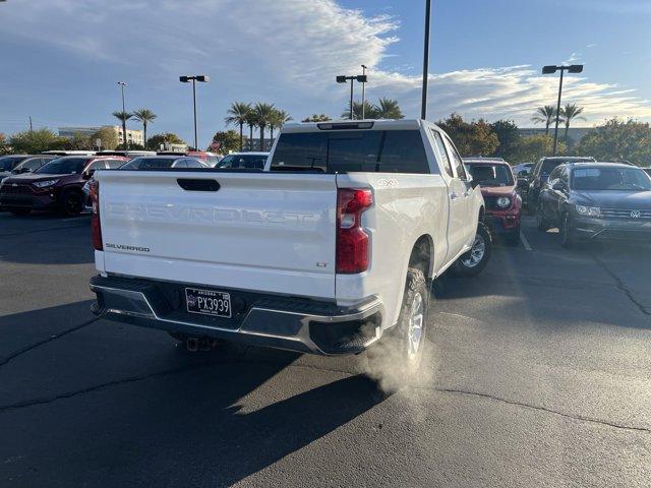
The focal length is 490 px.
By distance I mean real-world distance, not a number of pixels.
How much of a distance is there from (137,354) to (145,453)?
1646 mm

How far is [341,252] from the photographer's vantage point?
2.90 meters

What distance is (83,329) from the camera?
16.8 feet

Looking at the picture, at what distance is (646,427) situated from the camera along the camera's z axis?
3.32 m

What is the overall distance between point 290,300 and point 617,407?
2542 mm

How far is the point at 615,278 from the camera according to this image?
24.7ft

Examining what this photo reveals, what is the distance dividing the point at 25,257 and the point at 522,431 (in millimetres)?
8728

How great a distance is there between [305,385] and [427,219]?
1669mm

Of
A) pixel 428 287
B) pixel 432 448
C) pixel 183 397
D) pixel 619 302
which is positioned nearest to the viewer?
pixel 432 448

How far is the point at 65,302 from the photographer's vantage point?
20.0 feet

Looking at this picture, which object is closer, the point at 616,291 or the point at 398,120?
the point at 398,120

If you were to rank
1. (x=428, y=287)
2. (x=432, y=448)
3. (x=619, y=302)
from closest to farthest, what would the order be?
(x=432, y=448) < (x=428, y=287) < (x=619, y=302)

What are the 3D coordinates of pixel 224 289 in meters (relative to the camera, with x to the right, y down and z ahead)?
(-0.67, 0.30, 3.29)

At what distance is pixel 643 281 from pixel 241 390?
6.46 metres

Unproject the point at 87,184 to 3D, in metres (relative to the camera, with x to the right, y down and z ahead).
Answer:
(-6.81, -1.71, 14.13)

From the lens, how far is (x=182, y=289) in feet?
11.3

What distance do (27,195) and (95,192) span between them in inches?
488

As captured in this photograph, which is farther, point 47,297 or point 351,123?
point 47,297

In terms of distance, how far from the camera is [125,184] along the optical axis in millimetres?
3510

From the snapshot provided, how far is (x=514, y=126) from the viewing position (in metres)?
57.2

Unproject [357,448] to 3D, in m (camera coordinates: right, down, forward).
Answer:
(0.20, 1.28, 3.07)

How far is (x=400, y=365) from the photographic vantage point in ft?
12.2

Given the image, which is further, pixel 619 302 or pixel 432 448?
pixel 619 302
